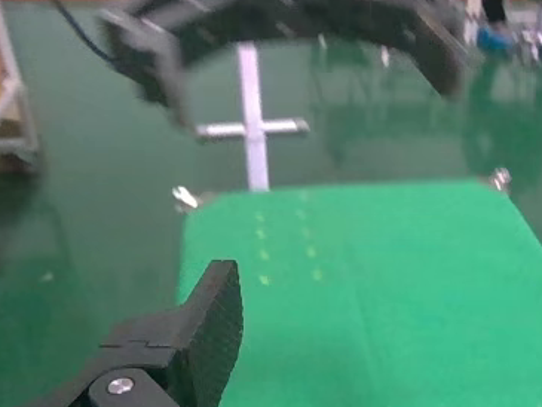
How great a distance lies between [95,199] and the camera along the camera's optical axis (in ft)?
6.90

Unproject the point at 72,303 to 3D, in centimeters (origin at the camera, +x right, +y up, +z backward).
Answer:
(-46.1, -24.2, -165.8)

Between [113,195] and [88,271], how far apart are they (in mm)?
394

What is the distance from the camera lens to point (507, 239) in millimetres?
1025

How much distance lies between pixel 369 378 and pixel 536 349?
0.23 m

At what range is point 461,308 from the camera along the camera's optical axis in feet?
2.96

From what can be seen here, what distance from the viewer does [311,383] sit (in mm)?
820

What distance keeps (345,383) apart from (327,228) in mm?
373

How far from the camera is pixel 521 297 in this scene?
35.35 inches

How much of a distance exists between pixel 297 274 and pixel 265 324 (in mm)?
122

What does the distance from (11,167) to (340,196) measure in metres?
1.50

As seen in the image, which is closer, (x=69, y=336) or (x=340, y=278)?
(x=340, y=278)

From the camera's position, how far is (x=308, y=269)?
1032 millimetres

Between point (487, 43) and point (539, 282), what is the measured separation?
2673mm

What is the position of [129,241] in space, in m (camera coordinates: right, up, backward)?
(-0.372, -0.107, -1.881)

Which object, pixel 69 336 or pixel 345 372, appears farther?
pixel 69 336

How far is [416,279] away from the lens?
0.97 meters

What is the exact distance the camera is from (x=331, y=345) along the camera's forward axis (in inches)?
34.48

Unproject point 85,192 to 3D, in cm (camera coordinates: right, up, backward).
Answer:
(-55.1, 2.9, -214.7)

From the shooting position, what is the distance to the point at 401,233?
108.5 centimetres
